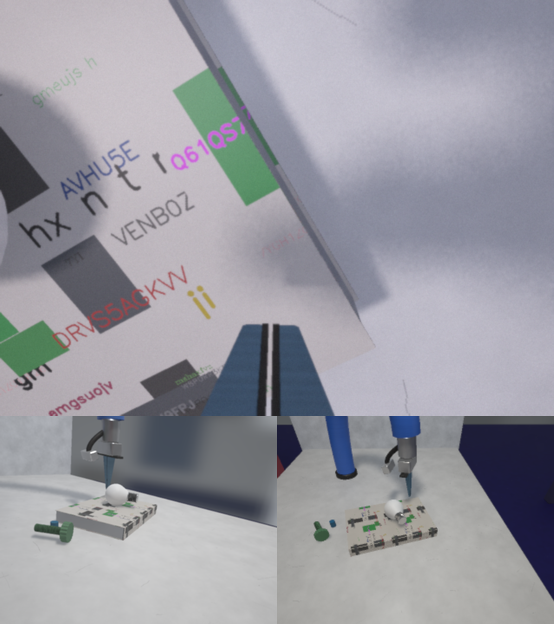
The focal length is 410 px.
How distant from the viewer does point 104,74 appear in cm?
10.0

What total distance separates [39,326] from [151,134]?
71 millimetres

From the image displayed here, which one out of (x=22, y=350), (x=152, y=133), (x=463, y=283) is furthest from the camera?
(x=463, y=283)

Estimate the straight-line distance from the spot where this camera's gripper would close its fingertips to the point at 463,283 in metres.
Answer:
0.090

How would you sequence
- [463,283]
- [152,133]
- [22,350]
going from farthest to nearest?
[463,283], [22,350], [152,133]

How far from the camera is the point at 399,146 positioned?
0.135 metres

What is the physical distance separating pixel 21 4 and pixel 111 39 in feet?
0.069

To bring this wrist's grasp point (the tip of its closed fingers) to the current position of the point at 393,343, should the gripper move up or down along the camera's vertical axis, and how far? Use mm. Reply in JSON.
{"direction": "down", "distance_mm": 24}

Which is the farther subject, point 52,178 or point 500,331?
point 500,331

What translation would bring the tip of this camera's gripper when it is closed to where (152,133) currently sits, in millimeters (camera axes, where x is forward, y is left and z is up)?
(7, 30, 49)

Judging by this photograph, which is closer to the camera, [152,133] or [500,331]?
[152,133]

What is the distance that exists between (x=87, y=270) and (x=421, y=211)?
0.109 meters

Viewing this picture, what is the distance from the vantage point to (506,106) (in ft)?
0.431

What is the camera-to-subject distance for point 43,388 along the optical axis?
13.3 cm

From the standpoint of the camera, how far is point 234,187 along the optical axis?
0.110 m

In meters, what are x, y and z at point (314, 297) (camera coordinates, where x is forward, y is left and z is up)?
(0.122, -0.011, -0.027)

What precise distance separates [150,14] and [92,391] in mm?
116

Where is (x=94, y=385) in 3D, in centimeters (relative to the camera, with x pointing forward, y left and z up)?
(13.2, 5.9, -5.7)

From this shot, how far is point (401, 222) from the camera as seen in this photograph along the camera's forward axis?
145 millimetres

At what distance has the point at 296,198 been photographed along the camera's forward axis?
5.52 inches

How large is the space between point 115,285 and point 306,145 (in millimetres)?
73

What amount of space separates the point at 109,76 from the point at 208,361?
0.289ft

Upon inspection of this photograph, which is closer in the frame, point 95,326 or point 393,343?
point 95,326

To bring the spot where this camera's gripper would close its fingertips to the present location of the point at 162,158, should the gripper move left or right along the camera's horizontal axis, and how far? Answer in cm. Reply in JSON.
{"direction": "left", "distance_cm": 2.8}

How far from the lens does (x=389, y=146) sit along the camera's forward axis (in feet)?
0.444

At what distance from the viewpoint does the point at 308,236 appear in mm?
115

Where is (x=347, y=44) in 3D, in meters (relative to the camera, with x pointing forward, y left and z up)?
(0.125, -0.021, 0.050)
